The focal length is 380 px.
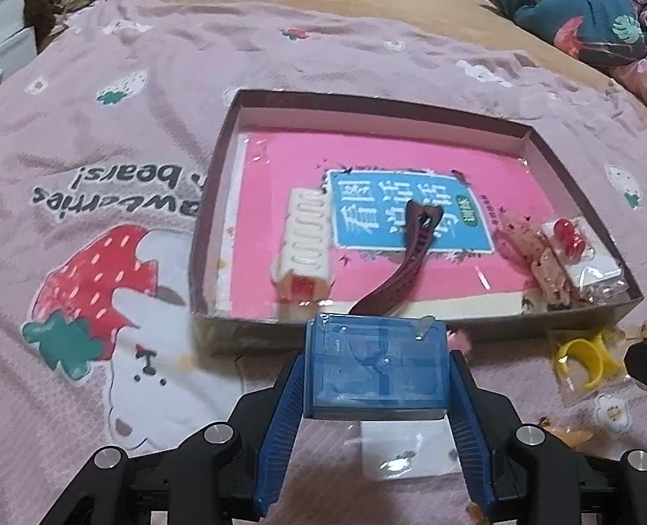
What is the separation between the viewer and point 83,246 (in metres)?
0.232

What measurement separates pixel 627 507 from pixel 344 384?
7.7 centimetres

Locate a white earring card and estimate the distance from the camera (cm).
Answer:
[411, 453], 16.4 cm

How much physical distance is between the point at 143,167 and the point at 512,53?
59.6cm

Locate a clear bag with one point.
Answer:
(585, 362)

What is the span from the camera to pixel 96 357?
178 millimetres

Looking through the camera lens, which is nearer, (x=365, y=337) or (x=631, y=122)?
(x=365, y=337)

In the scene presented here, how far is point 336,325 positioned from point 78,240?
223 mm

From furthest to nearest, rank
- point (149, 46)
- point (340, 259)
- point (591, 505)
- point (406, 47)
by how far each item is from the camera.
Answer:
point (406, 47) > point (149, 46) > point (340, 259) > point (591, 505)

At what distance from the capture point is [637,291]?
0.216 meters

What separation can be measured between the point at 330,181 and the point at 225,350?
15.9 centimetres

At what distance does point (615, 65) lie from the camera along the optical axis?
2.517ft

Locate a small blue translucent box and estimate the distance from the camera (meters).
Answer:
[377,369], 0.103 meters

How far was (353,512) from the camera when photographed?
0.490 ft

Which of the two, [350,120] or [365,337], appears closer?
[365,337]

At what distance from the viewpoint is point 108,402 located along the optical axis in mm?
164

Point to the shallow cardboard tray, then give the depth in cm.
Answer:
(212, 223), 22.8 cm

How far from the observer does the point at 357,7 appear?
2.341 feet

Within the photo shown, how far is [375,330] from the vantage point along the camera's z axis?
0.109 meters

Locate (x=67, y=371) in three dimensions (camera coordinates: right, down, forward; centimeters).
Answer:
(-14.1, 5.7, 16.8)

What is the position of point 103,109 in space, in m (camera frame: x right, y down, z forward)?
(-0.231, -0.156, 0.325)
